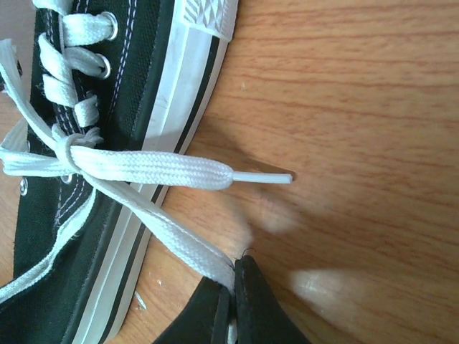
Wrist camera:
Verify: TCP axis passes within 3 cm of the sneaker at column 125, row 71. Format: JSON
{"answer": false}

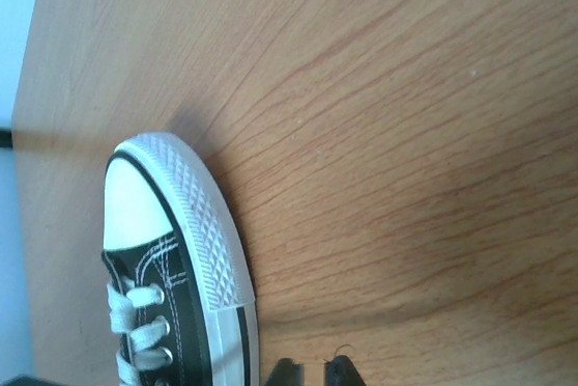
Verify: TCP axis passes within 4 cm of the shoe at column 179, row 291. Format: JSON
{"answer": false}

